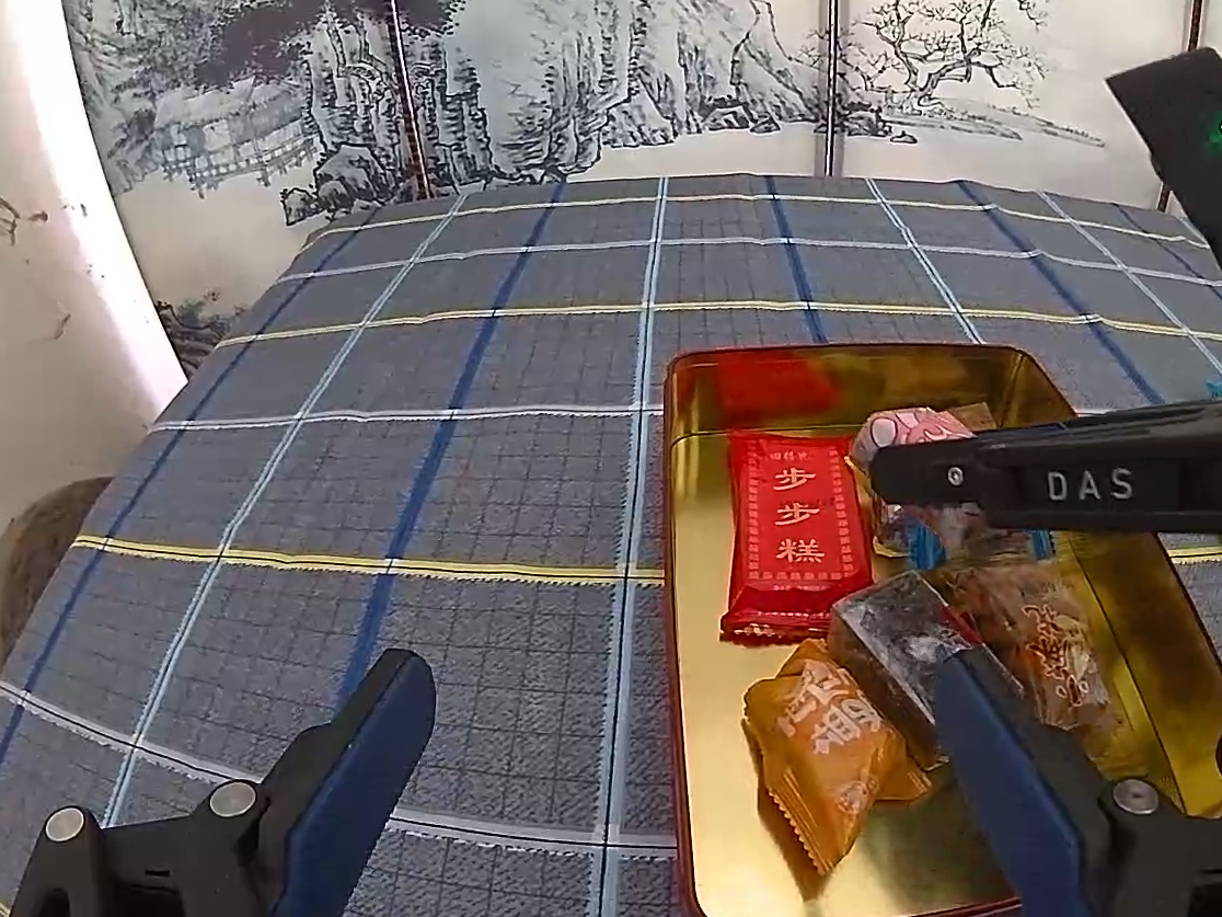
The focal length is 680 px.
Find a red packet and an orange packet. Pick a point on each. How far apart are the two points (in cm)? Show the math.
Red packet: at (802, 554), depth ≈ 25.3 cm
Orange packet: at (827, 747), depth ≈ 17.2 cm
Offset across the image ≈ 4.4 cm
Depth offset = 25.3 - 17.2 = 8.1 cm
Distance = √(offset across the image² + depth offset²) = √(4.4² + 8.1²) = 9.2 cm
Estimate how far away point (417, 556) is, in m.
0.277
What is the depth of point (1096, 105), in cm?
65.1
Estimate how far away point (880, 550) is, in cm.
25.0
